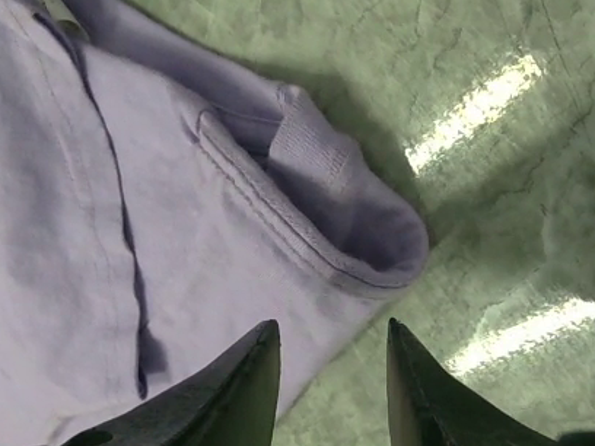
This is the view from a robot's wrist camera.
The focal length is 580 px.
Q: When you look at this photo, can you tell me which of the two, pixel x=413, y=258 or pixel x=343, y=372, is positioned farther away from the camera that took it?
A: It's pixel x=343, y=372.
Q: When you look at this photo, can you tell me which of the two, pixel x=61, y=216 or pixel x=565, y=35, is positioned farther away from the camera that took it?
A: It's pixel x=61, y=216.
Q: When you look at this photo, can you tell me which of the two, pixel x=78, y=131 or pixel x=263, y=287, is positioned farther away from the camera that took it?
A: It's pixel x=78, y=131.
Q: What's the distance to pixel x=9, y=47 from the camera position (centimetres)?
A: Somewhere near 20.4 cm.
Q: Determine the distance from pixel x=263, y=287 to pixel x=343, y=372. Answer in centimetres.
A: 4.6 cm
Q: Now find how far pixel x=9, y=47 is from pixel x=413, y=258. Answer in centimetres.
A: It's about 15.2 cm.
